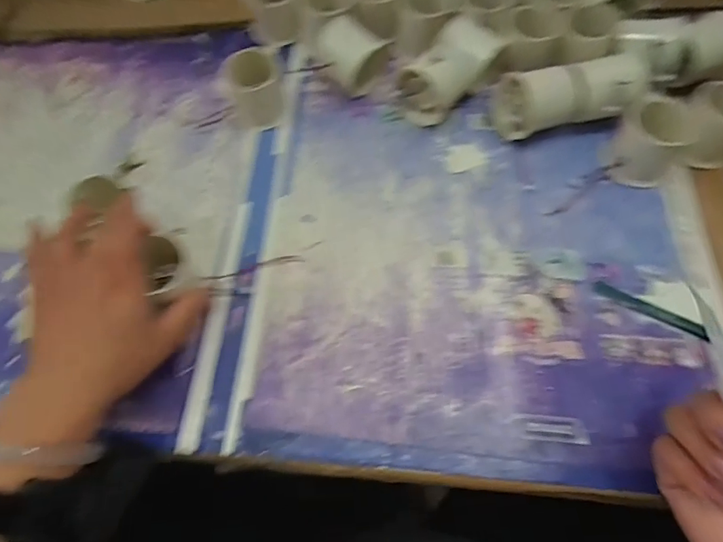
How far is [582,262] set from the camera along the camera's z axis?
39.7 cm

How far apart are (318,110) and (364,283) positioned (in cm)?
18.7

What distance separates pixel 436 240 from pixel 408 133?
0.386ft

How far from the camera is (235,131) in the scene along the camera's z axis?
17.87 inches

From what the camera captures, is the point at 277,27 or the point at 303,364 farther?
the point at 277,27

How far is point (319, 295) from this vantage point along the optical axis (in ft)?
1.24

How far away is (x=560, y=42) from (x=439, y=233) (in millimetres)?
221

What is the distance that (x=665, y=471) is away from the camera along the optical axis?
293mm

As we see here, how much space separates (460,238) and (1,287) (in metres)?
0.39

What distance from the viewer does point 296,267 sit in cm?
39.0

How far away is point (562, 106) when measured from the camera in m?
0.43

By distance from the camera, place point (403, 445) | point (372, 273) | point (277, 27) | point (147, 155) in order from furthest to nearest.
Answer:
point (277, 27), point (147, 155), point (372, 273), point (403, 445)

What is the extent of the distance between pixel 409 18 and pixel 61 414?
44.9cm

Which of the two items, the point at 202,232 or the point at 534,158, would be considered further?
the point at 534,158

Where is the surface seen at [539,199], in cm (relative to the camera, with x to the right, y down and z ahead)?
(15.5, -6.2, 42.5)

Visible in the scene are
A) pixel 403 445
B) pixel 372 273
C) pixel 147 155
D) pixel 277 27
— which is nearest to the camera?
pixel 403 445

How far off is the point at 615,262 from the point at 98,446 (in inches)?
15.65

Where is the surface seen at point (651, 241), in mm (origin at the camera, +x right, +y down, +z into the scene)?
(239, -24, 406)

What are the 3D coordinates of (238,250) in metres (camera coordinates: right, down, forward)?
(-0.105, -0.017, 0.399)

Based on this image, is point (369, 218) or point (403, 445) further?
point (369, 218)

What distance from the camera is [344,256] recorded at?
1.297 ft

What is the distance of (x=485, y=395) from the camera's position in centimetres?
34.2

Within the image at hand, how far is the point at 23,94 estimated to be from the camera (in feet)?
1.60
